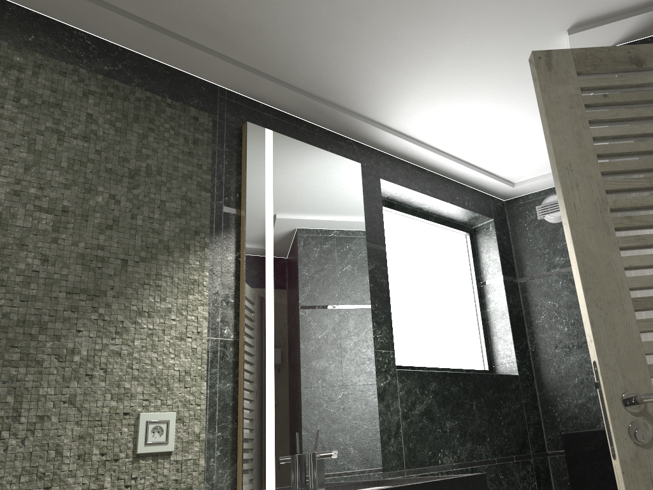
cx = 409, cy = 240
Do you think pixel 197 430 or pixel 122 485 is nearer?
pixel 122 485

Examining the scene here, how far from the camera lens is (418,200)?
347 centimetres

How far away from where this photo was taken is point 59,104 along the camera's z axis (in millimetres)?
2019

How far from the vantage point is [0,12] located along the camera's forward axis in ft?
6.49

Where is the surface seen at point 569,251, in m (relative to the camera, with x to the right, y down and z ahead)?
(0.50, 0.03, 1.76)

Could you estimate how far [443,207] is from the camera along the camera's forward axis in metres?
3.61

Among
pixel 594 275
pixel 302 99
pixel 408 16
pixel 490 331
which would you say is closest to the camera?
pixel 594 275

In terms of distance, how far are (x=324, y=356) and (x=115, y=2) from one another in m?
1.62

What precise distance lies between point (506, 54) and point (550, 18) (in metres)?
0.27

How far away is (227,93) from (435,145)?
4.05 ft

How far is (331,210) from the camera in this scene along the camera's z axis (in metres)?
2.74

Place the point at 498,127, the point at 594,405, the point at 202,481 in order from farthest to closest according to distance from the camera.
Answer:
the point at 594,405
the point at 498,127
the point at 202,481

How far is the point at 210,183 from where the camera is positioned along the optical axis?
2355 millimetres

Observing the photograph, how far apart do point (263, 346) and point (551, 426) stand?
2062 mm

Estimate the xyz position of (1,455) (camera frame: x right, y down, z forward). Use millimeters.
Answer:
(-1164, 612, 1587)

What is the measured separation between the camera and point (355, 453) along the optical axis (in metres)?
2.39

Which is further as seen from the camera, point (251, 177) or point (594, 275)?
point (251, 177)

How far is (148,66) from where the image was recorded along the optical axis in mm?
2333

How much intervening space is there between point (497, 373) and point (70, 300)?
8.33ft

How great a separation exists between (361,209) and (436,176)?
821 millimetres

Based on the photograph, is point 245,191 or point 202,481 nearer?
point 202,481

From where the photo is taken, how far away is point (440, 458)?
2.80m

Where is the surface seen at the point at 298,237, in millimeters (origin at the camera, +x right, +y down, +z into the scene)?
(-511, -14, 2543)
